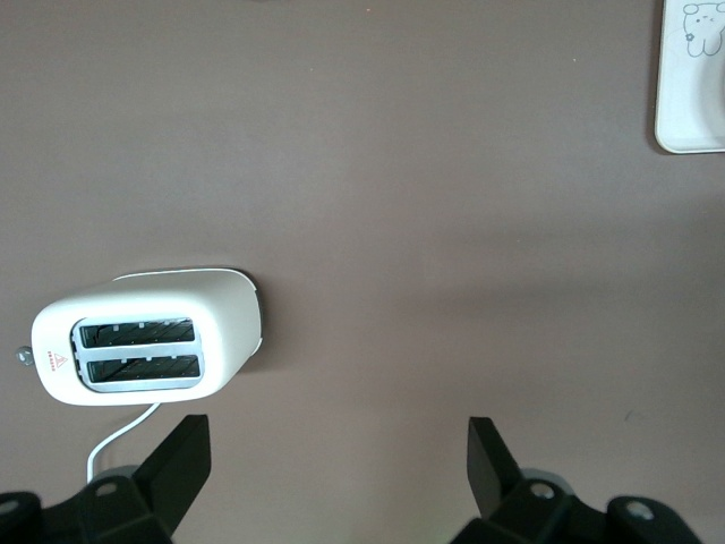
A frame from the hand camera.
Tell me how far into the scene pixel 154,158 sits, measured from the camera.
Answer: I'd say 60.6 cm.
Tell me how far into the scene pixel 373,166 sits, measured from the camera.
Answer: I'd say 60.1 cm.
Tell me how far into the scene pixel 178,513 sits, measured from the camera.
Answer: I'd say 12.8 cm.
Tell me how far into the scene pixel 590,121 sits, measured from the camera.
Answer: I'd say 58.5 cm.
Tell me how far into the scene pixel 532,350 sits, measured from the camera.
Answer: I'd say 64.0 cm.
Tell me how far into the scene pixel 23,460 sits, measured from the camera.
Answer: I'd say 68.7 cm.
